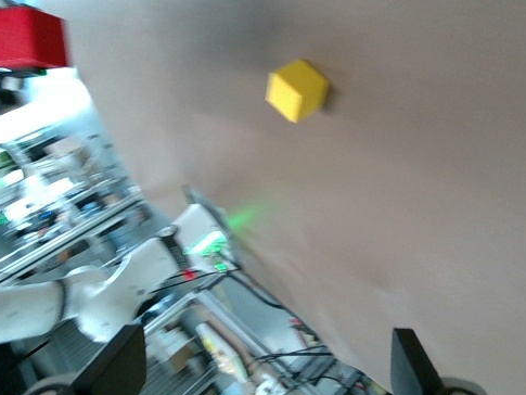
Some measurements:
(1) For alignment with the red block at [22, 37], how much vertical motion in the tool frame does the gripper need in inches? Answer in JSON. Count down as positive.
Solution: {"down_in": -6.4}
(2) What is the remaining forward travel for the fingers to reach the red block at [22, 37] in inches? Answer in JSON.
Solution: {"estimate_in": 8.7}
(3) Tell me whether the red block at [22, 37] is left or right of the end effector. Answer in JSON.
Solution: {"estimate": "left"}
